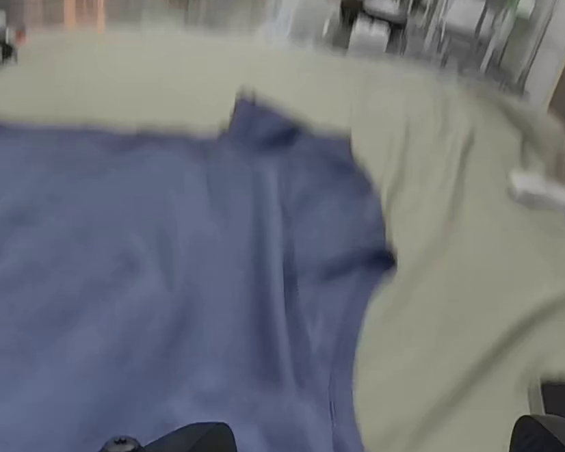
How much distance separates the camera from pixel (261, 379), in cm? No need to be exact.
roughly 28 cm

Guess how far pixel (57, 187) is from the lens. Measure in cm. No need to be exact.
roughly 42 cm

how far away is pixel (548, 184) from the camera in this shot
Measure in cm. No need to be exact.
roughly 52 cm

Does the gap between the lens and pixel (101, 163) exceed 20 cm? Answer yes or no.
yes

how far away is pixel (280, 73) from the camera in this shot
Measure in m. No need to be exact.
roughly 0.78 m

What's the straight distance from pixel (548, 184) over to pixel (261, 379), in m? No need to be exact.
roughly 0.54 m

